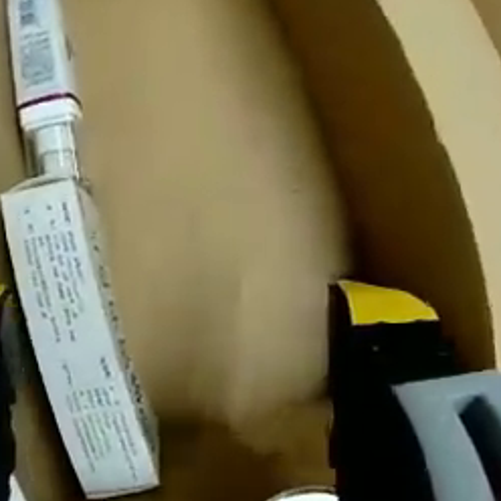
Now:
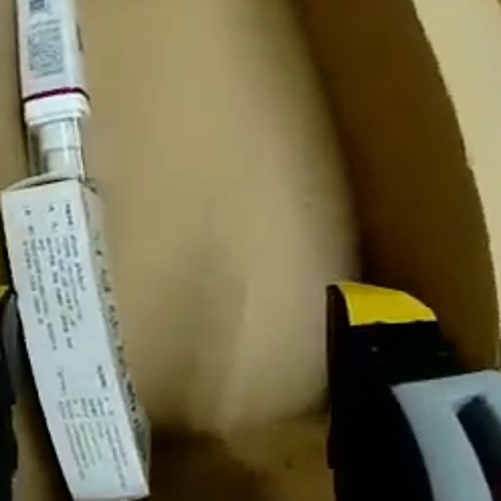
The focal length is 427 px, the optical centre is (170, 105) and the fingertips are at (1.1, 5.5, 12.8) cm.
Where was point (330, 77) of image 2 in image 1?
[310, 81]
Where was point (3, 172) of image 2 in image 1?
[3, 175]
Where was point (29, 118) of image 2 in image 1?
[24, 123]
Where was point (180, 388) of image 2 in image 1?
[182, 380]
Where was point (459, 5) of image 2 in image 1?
[425, 0]
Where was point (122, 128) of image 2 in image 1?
[111, 132]
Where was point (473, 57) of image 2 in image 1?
[442, 51]
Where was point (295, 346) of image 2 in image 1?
[293, 334]
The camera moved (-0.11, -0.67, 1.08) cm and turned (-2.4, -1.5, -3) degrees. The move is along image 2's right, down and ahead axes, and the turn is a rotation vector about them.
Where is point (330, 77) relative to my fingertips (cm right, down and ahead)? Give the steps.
In image 1: (310, 81)
Lens distortion: small
Corrected for the turn = (310, 81) rotated by (2.4, 1.5, 3) degrees = (324, 70)
Shift in y = 70 - 77 = -7 px, too small to triangulate
Estimated depth: about 19.8 cm
Right of the camera: about 7.8 cm
Down from the camera: about -1.3 cm
Offset = (right, down, depth) - fingertips = (7.8, -1.3, 19.8) - (1.1, 5.5, 12.8) = (6.7, -6.8, 7.0) cm
Between the fingers? no
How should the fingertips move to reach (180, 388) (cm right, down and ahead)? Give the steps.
In image 1: (182, 380)
Lens distortion: too large to triangulate
Estimated depth: about 16.0 cm
Right of the camera: about 0.5 cm
Down from the camera: about 12.7 cm
Offset = (right, down, depth) - fingertips = (0.5, 12.7, 16.0) - (1.1, 5.5, 12.8) = (-0.6, 7.2, 3.2) cm
Between the fingers? no
